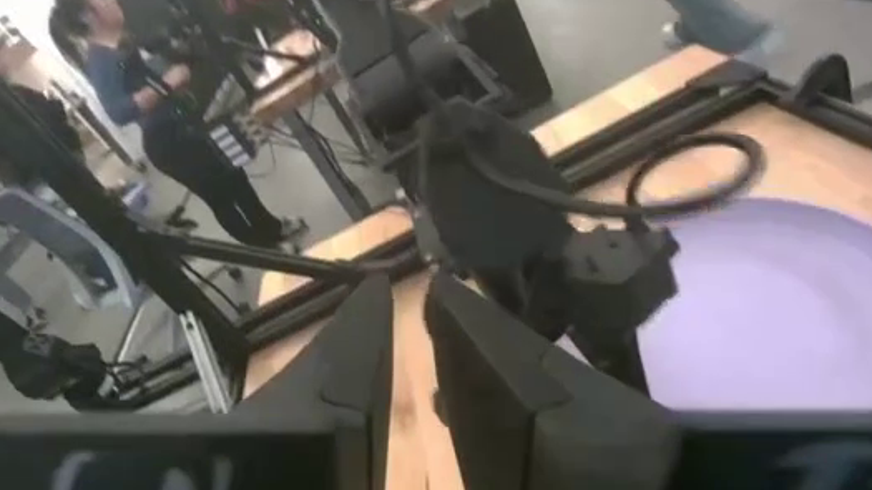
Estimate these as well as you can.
- pre-approach fingertip alignment for the pale lavender plate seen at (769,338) (inches; use signs: + is right and up): [+12.0, -6.8]
- remaining gripper advance to the pale lavender plate (inches): 10.2
